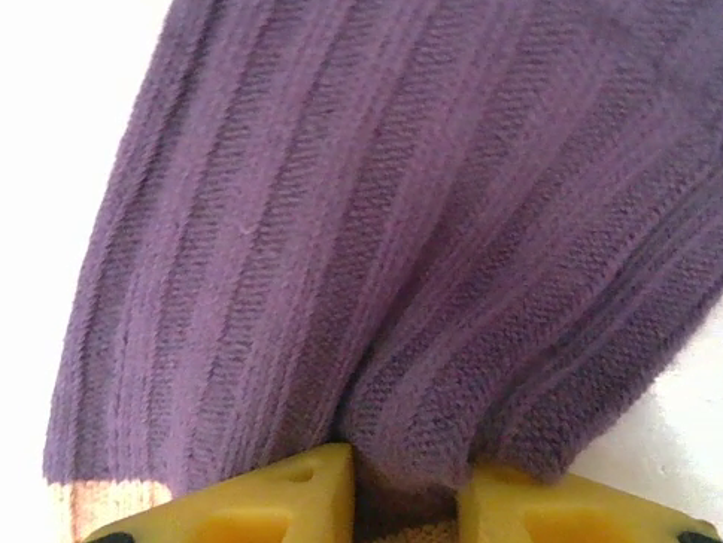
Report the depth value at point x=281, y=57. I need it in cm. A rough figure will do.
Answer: around 8 cm
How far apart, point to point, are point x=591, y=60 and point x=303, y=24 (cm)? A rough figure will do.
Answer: around 4 cm
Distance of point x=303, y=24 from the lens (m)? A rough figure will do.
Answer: around 0.08 m
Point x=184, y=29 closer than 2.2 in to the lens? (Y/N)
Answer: N
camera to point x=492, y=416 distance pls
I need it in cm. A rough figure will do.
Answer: around 8 cm
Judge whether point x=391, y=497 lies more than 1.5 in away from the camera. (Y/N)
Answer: Y
